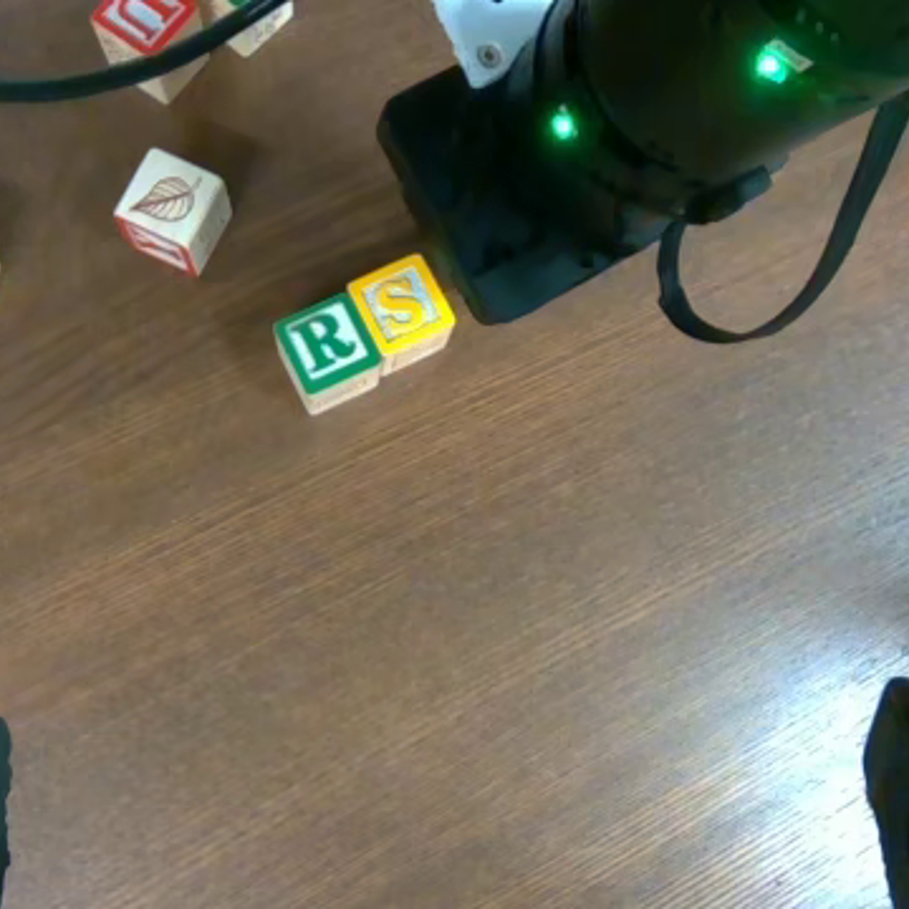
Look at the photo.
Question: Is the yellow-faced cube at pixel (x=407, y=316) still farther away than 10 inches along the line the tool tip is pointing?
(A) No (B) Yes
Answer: (A)

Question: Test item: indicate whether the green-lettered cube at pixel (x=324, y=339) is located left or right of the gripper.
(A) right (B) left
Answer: (B)

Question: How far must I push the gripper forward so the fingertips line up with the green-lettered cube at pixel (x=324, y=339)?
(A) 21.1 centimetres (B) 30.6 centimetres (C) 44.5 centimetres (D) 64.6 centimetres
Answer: (A)

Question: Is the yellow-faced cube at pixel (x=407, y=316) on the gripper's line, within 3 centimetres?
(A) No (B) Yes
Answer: (B)

